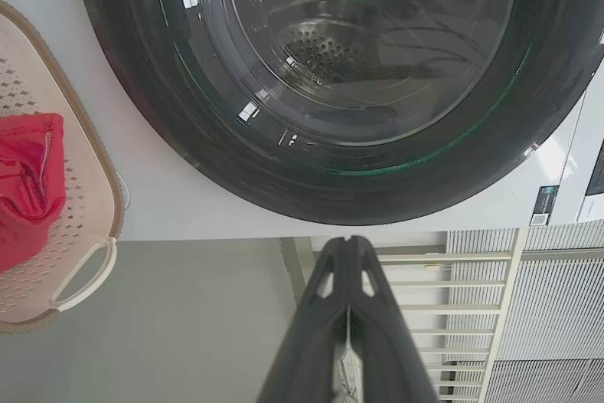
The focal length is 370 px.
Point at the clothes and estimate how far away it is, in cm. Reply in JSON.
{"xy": [9, 172], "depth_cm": 29.8}
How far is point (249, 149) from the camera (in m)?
0.408
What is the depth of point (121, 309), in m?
0.650
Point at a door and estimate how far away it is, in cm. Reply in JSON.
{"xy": [546, 111], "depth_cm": 36.4}
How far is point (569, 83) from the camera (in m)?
0.348
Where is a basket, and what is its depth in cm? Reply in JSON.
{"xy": [86, 149], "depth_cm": 43.4}
